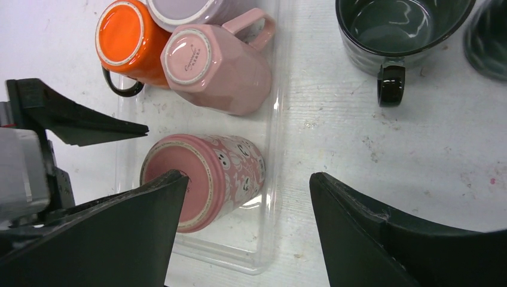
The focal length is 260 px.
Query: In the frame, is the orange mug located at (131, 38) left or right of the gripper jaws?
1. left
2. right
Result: 1
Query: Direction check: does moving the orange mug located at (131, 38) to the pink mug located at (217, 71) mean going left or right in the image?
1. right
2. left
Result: 1
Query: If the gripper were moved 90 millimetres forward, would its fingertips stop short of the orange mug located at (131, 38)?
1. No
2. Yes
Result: 2
